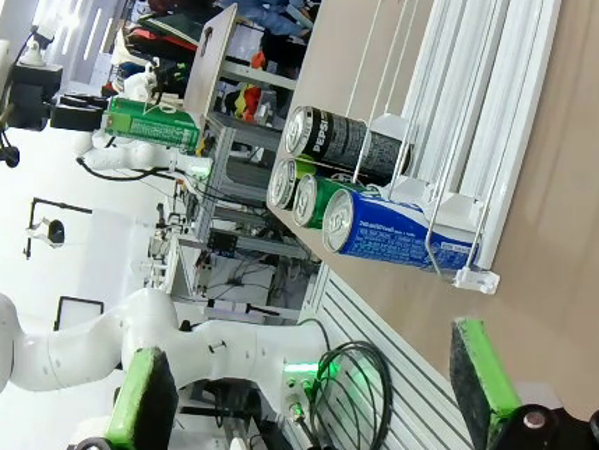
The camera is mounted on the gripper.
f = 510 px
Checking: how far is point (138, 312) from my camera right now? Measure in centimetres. 87 centimetres.
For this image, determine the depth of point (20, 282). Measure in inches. 142 inches.
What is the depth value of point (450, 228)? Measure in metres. 0.42 metres.
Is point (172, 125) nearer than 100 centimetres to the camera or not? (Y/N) Y.
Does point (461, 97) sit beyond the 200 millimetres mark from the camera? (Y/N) Y.
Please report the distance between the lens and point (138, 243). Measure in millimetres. 2971 millimetres.
